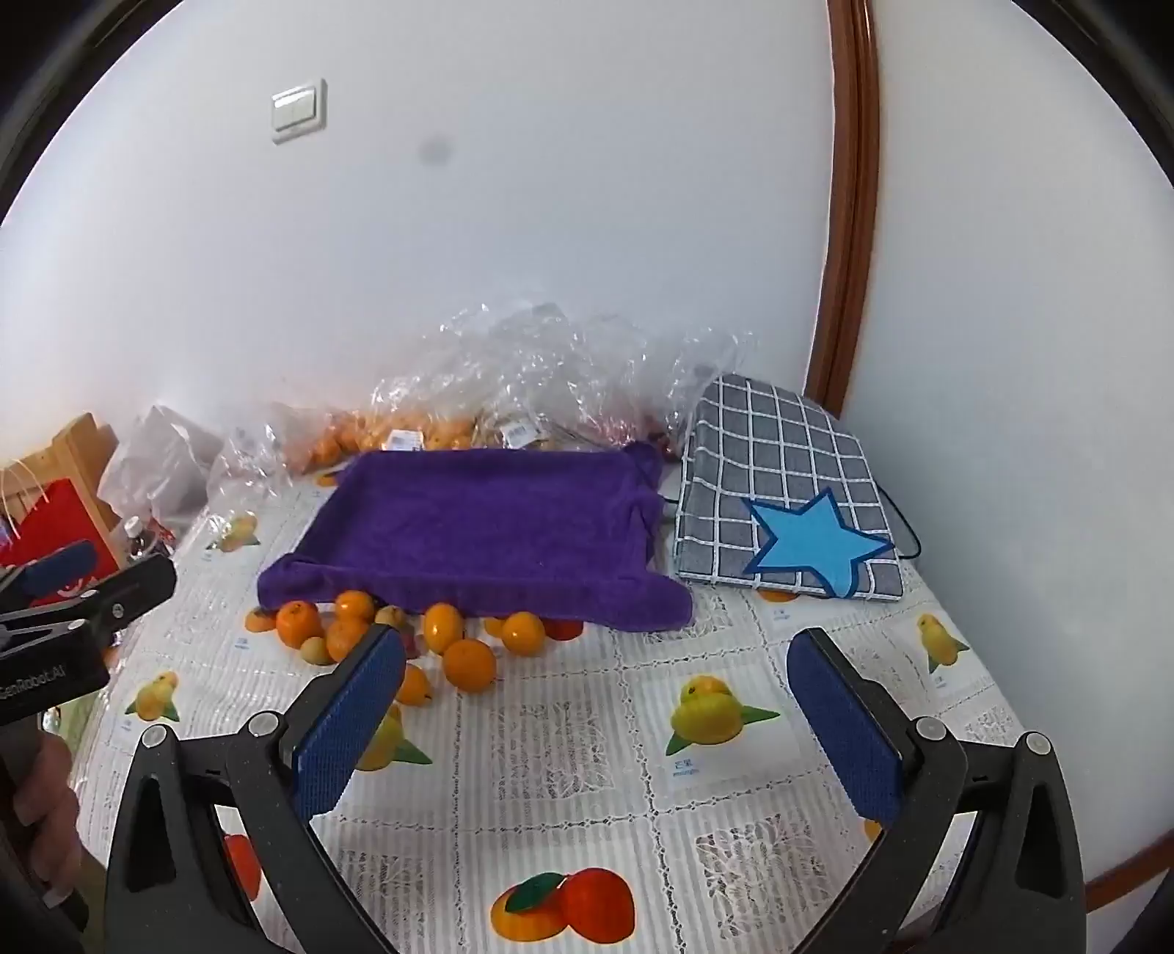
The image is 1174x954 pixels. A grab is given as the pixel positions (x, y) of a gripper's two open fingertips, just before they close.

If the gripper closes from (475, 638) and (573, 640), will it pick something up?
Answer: Yes

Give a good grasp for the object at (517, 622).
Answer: [[488, 633], [561, 641]]

